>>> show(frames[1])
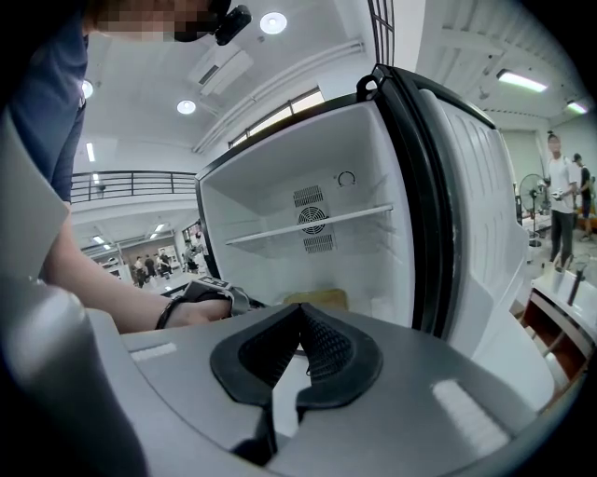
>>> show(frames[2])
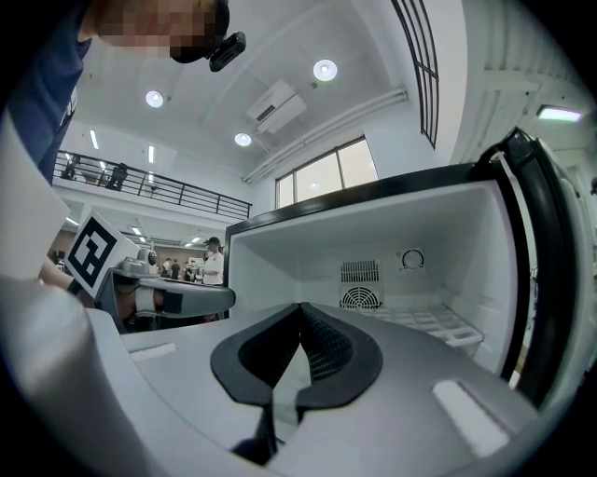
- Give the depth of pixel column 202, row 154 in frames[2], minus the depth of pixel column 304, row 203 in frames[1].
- 315.6 cm
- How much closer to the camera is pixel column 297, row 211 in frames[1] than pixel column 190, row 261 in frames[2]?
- 393.7 cm
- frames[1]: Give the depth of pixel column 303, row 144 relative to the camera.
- 23.6 cm
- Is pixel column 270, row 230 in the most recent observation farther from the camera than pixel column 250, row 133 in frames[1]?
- no
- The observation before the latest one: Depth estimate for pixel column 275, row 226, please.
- 46.2 cm
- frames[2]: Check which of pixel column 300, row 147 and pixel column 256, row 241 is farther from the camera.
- pixel column 300, row 147
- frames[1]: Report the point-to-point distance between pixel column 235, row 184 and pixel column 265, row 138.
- 16.9 cm
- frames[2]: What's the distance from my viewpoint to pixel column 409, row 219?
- 14.5 cm
